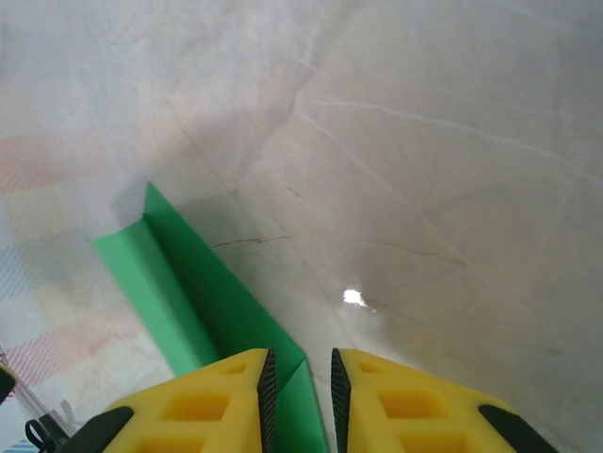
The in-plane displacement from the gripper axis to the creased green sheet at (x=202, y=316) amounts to 4.1 centimeters to the left and 2.8 centimeters down.
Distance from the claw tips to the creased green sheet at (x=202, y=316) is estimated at 7.3 centimeters.
